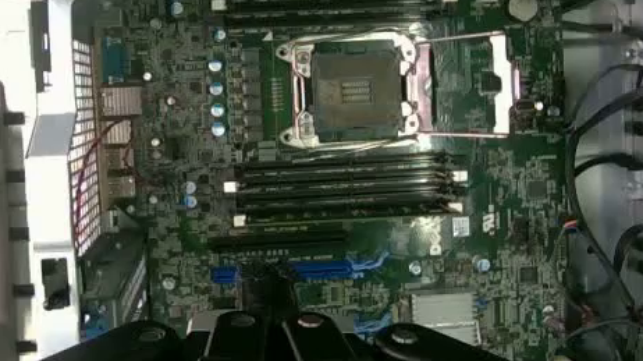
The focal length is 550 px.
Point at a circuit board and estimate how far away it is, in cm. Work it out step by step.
Pixel: (429, 223)
Edge pixels: (109, 164), (563, 158)
Size in pixels = √((563 - 109)² + (164 - 158)²) = 454 px
Physical size ≈ 30.1 cm
Distance from the camera = focal length × physical size / size in pixels = 550 × 30.1 / 454 = 36.5 cm
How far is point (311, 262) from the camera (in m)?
0.36
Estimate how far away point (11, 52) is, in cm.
37.3
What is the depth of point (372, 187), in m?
0.36
